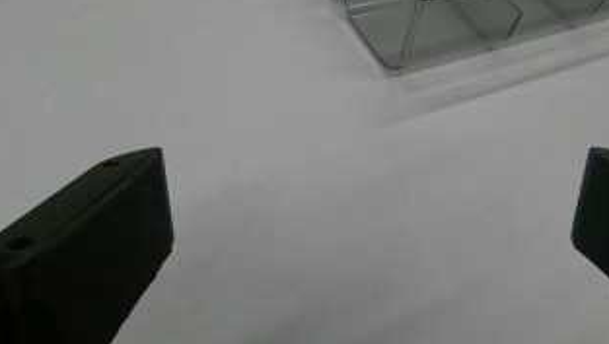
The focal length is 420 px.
- Compare the depth of the spot at (277, 206) and the spot at (92, 47). Which is farther?
A. the spot at (277, 206)
B. the spot at (92, 47)
- B
- Estimate the distance that separates the spot at (14, 96) and the spot at (174, 265).
A. 18.2 centimeters
B. 10.5 centimeters
- B
- Estimate the distance from the camera to the spot at (174, 265).
A. 14.4 centimeters
B. 27.8 centimeters
- A
- The spot at (78, 8) — depth?
A. 5.0 centimeters
B. 21.5 centimeters
C. 2.4 centimeters
D. 10.4 centimeters
- B
- Tell me if the spot at (14, 96) is beyond 26 centimeters from the camera.
A. Yes
B. No
- B
- Depth to the spot at (569, 113), please.
A. 18.5 centimeters
B. 6.2 centimeters
C. 3.6 centimeters
D. 10.7 centimeters
- A
